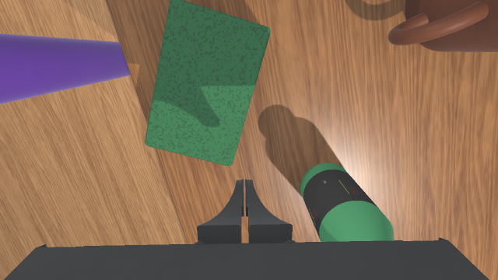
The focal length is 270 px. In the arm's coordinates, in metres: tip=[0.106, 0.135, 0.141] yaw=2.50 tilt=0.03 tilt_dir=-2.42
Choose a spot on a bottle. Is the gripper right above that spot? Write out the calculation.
Bottle: pixel (342, 207)
Spot straight below the gripper: (243, 141)
Offset right in the picture ~ 0.068 m
Offset up in the picture ~ -0.026 m
Picture right, in the arm's axes = (cos(yaw), sin(yaw)) = (cos(2.50), sin(2.50)) = (-0.801, 0.598)
Picture up, in the arm's axes = (-sin(yaw), cos(yaw)) = (-0.598, -0.801)
Move = offset right * picture right + offset up * picture up = 0.068 * (-0.801, 0.598) + (-0.026) * (-0.598, -0.801) = (-0.039, 0.061) m
Target = tip + move = (0.106, 0.135) + (-0.039, 0.061) = (0.067, 0.196) m
Length of the move = sqrt((-0.039)**2 + 0.061**2) = 0.072 m
Lined up (within 0.02 m)? 0.072 >= 0.02, so no
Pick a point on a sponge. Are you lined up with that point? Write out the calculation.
Sponge: pixel (204, 82)
Spot straight below the gripper: (243, 141)
Offset right in the picture ~ -0.028 m
Offset up in the picture ~ 0.058 m
Picture right, in the arm's axes = (cos(yaw), sin(yaw)) = (cos(2.50), sin(2.50)) = (-0.801, 0.598)
Picture up, in the arm's axes = (-sin(yaw), cos(yaw)) = (-0.598, -0.801)
Move = offset right * picture right + offset up * picture up = -0.028 * (-0.801, 0.598) + 0.058 * (-0.598, -0.801) = (-0.012, -0.063) m
Target = tip + move = (0.106, 0.135) + (-0.012, -0.063) = (0.094, 0.072) m
Length of the move = sqrt((-0.012)**2 + (-0.063)**2) = 0.064 m
Lined up (within 0.02 m)? 0.064 >= 0.02, so no
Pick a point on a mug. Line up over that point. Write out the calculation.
Mug: pixel (454, 42)
Spot straight below the gripper: (243, 141)
Offset right in the picture ~ 0.148 m
Offset up in the picture ~ 0.084 m
Picture right, in the arm's axes = (cos(yaw), sin(yaw)) = (cos(2.50), sin(2.50)) = (-0.801, 0.598)
Picture up, in the arm's axes = (-sin(yaw), cos(yaw)) = (-0.598, -0.801)
Move = offset right * picture right + offset up * picture up = 0.148 * (-0.801, 0.598) + 0.084 * (-0.598, -0.801) = (-0.169, 0.021) m
Target = tip + move = (0.106, 0.135) + (-0.169, 0.021) = (-0.063, 0.156) m
Length of the move = sqrt((-0.169)**2 + 0.021**2) = 0.170 m
Already lined up (within 0.02 m)? 0.170 >= 0.02, so no
